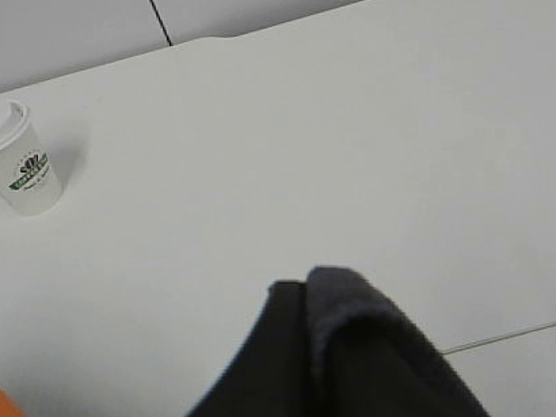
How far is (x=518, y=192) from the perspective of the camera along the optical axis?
648 mm

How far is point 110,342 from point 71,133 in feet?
1.189

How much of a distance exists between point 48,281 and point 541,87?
580 millimetres

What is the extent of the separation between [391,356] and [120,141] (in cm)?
81.6

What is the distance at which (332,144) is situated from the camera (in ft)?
2.500

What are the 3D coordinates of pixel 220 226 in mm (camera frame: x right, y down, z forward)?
(-61, 18, 721)

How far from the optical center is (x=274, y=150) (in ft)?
2.567

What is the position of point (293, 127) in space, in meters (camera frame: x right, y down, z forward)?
(0.019, -0.098, 0.803)

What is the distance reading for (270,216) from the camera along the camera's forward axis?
0.712m

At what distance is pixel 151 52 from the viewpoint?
1.011m

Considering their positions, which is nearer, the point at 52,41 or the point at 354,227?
the point at 354,227

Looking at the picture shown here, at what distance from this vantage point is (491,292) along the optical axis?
0.582 meters

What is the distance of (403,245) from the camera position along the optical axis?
64.0 cm

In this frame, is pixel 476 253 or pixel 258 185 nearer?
pixel 476 253

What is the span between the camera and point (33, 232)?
0.791m

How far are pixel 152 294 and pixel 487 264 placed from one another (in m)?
0.324

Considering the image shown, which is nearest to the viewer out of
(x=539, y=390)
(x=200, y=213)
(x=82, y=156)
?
(x=539, y=390)

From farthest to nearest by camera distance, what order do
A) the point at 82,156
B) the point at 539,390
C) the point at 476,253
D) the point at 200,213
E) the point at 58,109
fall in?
the point at 58,109 → the point at 82,156 → the point at 200,213 → the point at 476,253 → the point at 539,390

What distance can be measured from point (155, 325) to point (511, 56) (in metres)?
0.513

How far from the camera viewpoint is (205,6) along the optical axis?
984mm

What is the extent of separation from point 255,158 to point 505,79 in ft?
1.006

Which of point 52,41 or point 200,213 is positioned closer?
point 200,213

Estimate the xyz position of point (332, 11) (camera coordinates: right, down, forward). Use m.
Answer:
(0.081, -0.289, 0.964)
